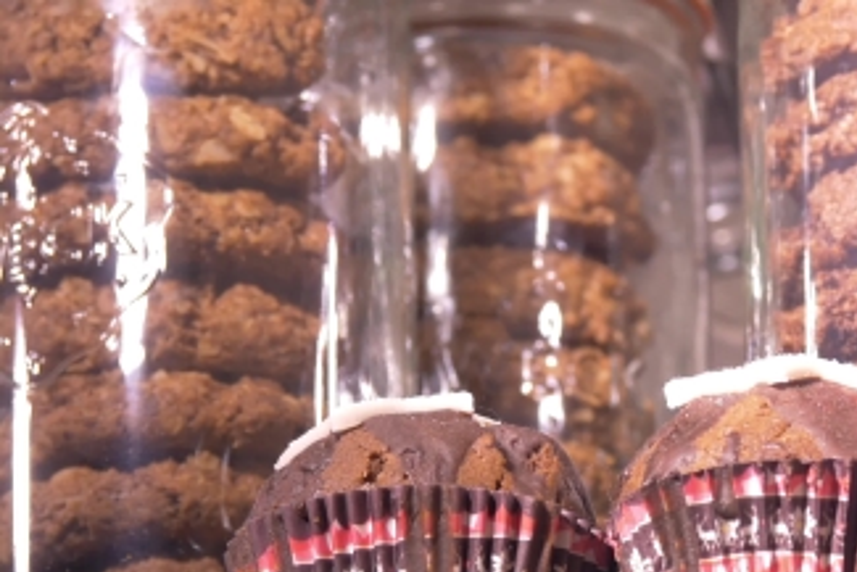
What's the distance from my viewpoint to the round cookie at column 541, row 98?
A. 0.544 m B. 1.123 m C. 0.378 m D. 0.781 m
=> B
